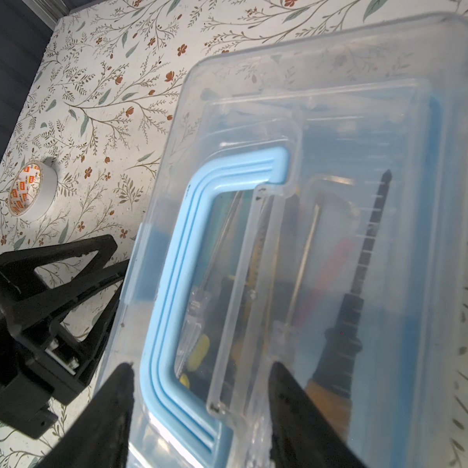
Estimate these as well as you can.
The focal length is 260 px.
Lining my fingers up with the flat blue handle at (185, 243) takes a sideways move of 0.7cm to the left.
The forward distance from the fingertips along the gripper's pointing direction to the flat blue handle at (185, 243) is 5.6cm.
In the wrist camera frame, the gripper points at the flat blue handle at (185, 243) by going up.
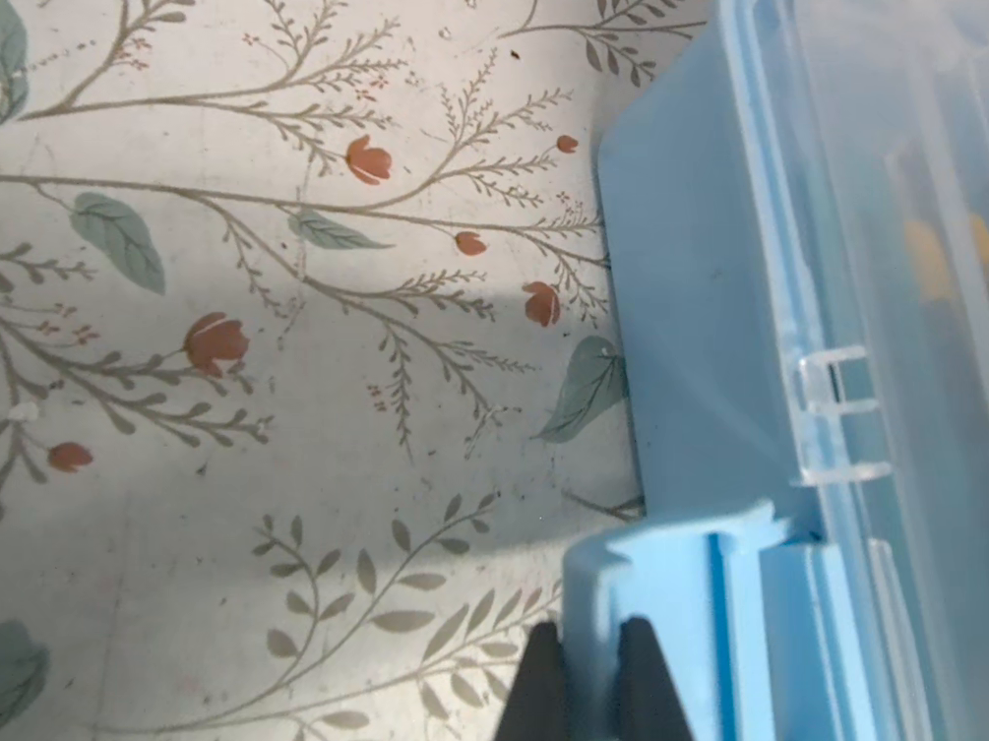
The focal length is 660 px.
Lining my fingers up with the latch at (677, 610) takes a sideways move of 1.5cm to the right.
The forward distance from the fingertips along the gripper's pointing direction to the latch at (677, 610) is 1.1cm.
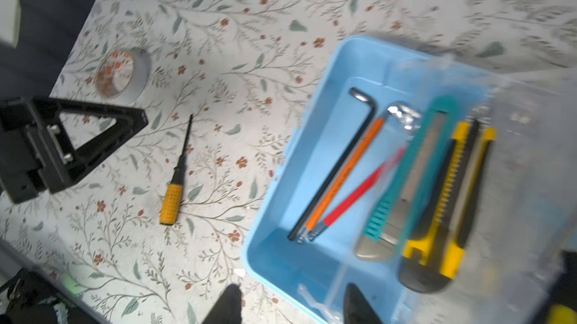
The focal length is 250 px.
Lining my fingers up with the yellow-black knife at (443, 202) takes a sideways move of 12.9cm to the right.
The forward distance from the fingertips along the gripper's pointing direction to the teal knife at (405, 179) is 12.4cm.
